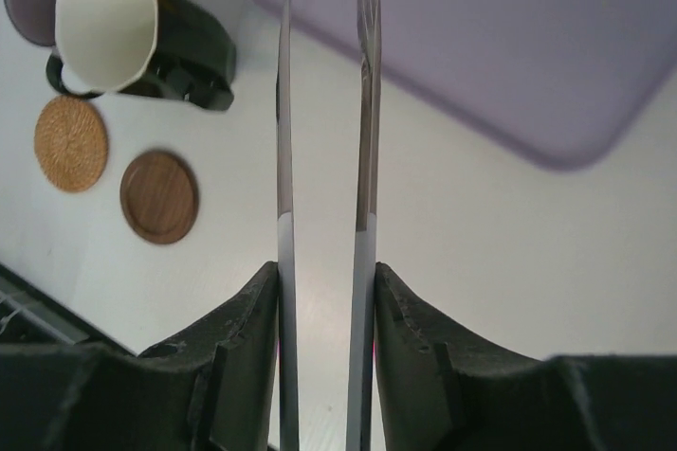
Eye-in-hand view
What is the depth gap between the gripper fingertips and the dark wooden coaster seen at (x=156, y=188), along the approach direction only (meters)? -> 0.189
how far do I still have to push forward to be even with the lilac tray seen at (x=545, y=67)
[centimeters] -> 17.2
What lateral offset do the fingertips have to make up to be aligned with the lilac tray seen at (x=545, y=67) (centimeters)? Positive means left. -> -14.5
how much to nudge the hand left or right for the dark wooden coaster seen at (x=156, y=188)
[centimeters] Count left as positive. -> 16.5
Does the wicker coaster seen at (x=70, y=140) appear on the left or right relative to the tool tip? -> left
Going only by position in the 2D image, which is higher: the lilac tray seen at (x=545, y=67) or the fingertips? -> the lilac tray seen at (x=545, y=67)
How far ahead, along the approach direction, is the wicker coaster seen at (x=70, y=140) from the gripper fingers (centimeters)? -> 24.6
